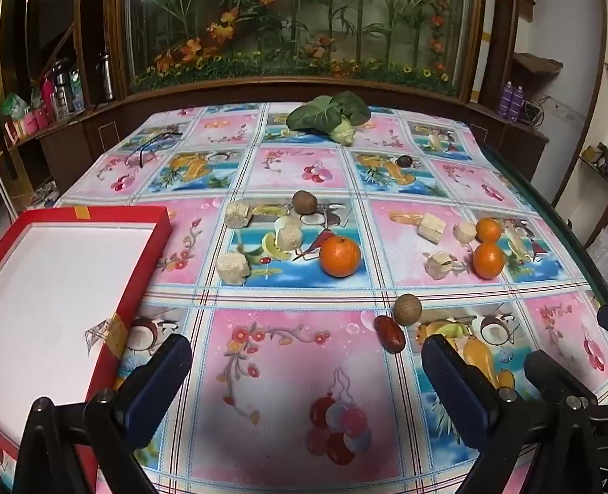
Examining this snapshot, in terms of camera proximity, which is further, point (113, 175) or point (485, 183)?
point (485, 183)

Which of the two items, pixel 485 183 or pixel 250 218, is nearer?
pixel 250 218

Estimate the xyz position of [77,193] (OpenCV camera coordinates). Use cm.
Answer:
(-34.6, -8.6, 31.0)

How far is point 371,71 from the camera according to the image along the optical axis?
3.657 ft

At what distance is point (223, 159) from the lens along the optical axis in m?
0.383

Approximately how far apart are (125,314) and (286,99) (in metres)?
1.205

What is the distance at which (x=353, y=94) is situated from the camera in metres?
0.413

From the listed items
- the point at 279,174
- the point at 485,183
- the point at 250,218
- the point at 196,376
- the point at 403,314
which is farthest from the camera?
the point at 485,183

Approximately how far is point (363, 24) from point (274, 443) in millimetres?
1484

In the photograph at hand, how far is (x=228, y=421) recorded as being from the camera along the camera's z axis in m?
0.137

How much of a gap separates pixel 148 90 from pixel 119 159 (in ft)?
3.424

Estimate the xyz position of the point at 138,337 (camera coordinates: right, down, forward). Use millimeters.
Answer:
(-125, 67, 173)

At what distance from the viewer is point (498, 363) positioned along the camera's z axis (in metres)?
0.162

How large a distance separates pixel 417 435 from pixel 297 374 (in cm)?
8.8

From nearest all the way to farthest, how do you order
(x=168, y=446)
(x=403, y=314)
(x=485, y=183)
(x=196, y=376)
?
1. (x=168, y=446)
2. (x=196, y=376)
3. (x=403, y=314)
4. (x=485, y=183)

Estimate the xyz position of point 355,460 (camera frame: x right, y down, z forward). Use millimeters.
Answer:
(29, 122, 121)

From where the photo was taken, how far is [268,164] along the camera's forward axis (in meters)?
0.373

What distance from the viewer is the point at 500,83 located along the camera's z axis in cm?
102.4

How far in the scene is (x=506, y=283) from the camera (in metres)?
0.225

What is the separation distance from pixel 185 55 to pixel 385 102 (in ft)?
3.240

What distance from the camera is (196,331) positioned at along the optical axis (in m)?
0.183

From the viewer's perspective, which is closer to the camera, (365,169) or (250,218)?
(250,218)

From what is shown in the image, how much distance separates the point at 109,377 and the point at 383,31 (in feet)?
4.994
